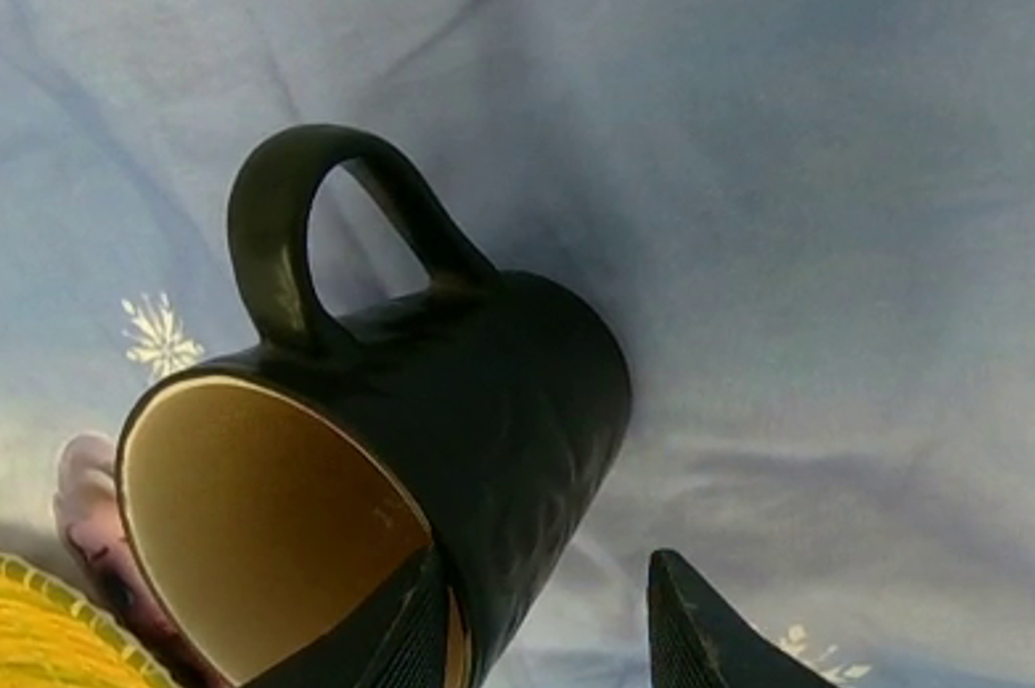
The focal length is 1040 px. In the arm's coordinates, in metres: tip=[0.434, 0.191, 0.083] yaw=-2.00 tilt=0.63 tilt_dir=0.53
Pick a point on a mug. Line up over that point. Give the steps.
Mug: at (448, 419)
Where the gripper would land: (713, 393)
Offset right in the image ≈ -0.020 m
Offset up in the image ≈ 0.016 m (as if seen from straight overhead; perspective puts the point's pixel below the landing spot)
Image right, in the arm's axes = (cos(yaw), sin(yaw)) = (cos(-2.00), sin(-2.00)) = (-0.416, -0.909)
Image up, in the arm's axes = (-sin(yaw), cos(yaw)) = (0.909, -0.416)
Move = offset right · image right + offset up · image up = -0.020 · (-0.416, -0.909) + 0.016 · (0.909, -0.416) = (0.023, 0.012) m
New position = tip + move = (0.434, 0.191) + (0.023, 0.012) = (0.457, 0.203) m
Distance to move = √(0.023² + 0.012²) = 0.026 m
Lined up already (within 0.02 m)? 0.026 ≥ 0.02, so no
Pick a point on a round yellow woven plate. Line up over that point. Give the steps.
Round yellow woven plate: at (48, 684)
Where the gripper would land: (713, 393)
Offset right in the image ≈ -0.261 m
Offset up in the image ≈ -0.198 m
Image right, in the arm's axes = (cos(yaw), sin(yaw)) = (cos(-2.00), sin(-2.00)) = (-0.416, -0.909)
Image up, in the arm's axes = (-sin(yaw), cos(yaw)) = (0.909, -0.416)
Move = offset right · image right + offset up · image up = -0.261 · (-0.416, -0.909) + (-0.198) · (0.909, -0.416) = (-0.071, 0.320) m
New position = tip + move = (0.434, 0.191) + (-0.071, 0.320) = (0.363, 0.511) m
Distance to move = √((-0.071)² + 0.320²) = 0.328 m
Lined up already (within 0.02 m)? 0.328 ≥ 0.02, so no
